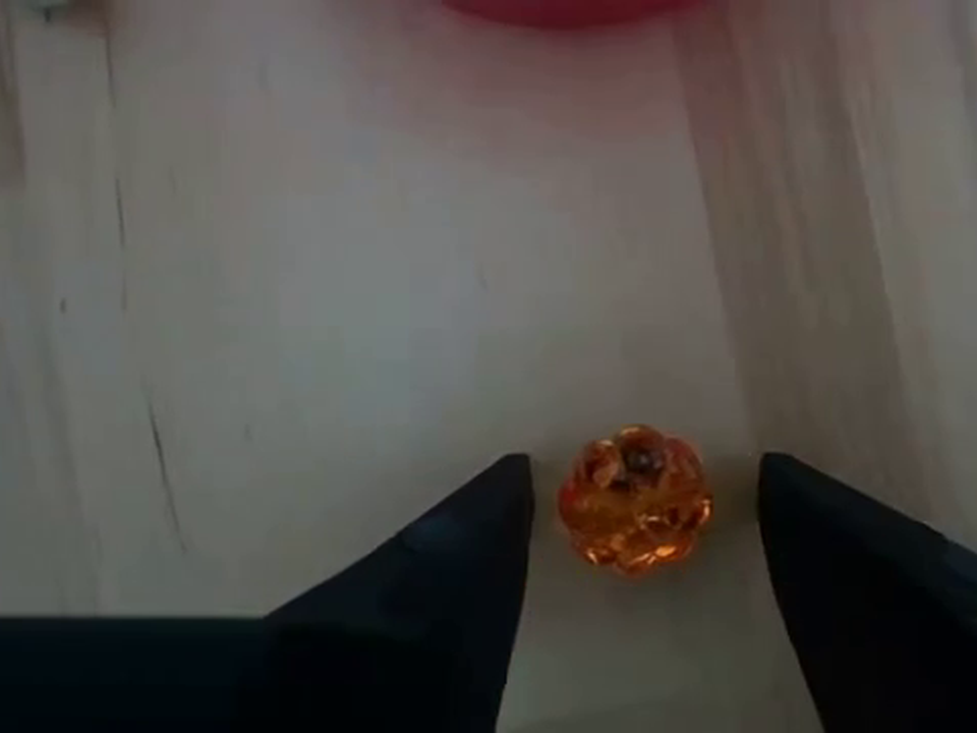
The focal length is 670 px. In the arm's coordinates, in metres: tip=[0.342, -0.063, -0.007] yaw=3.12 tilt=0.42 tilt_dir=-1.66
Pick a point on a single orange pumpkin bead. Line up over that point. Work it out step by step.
Single orange pumpkin bead: at (631, 499)
Going straight down, the gripper lands at: (644, 481)
Offset right in the picture: about -0.003 m
Offset up in the picture: about -0.003 m
Picture right, in the arm's axes = (cos(yaw), sin(yaw)) = (cos(3.12), sin(3.12)) = (-1.000, 0.022)
Picture up, in the arm's axes = (-sin(yaw), cos(yaw)) = (-0.022, -1.000)
Move = offset right * picture right + offset up * picture up = -0.003 * (-1.000, 0.022) + (-0.003) * (-0.022, -1.000) = (0.003, 0.003) m
Target = tip + move = (0.342, -0.063) + (0.003, 0.003) = (0.345, -0.060) m
Distance to move = sqrt(0.003^2 + 0.003^2) = 0.004 m
Lined up before the move (within 0.02 m)? 0.004 < 0.02, so yes
